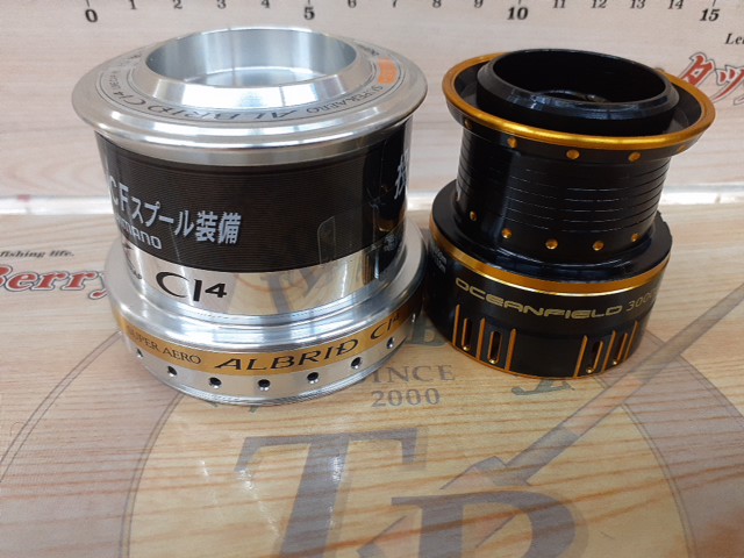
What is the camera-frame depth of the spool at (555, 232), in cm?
12.2
